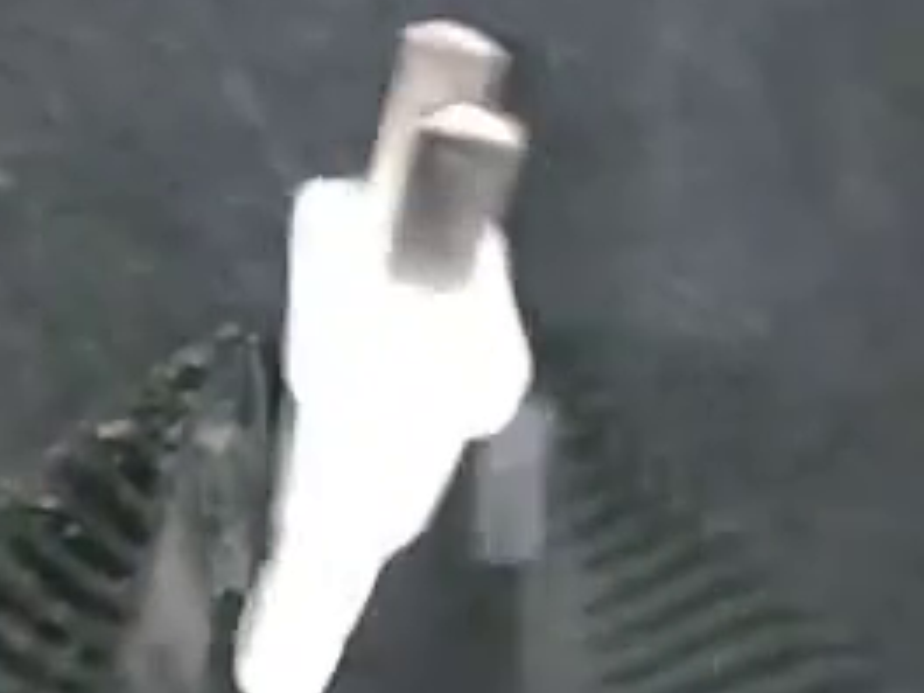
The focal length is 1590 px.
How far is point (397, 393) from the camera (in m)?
0.112
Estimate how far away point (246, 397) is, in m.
0.114
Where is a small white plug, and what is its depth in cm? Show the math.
Pixel: (407, 337)
Opposite edges: (284, 358), (527, 390)
Apparent size = sqrt((527 - 284)**2 + (390 - 358)**2) = 245 px
Actual size ~ 1.7 cm
Distance from the camera = focal length * actual size / apparent size = 1590 * 1.7 / 245 = 11.0 cm
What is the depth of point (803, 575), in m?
0.132
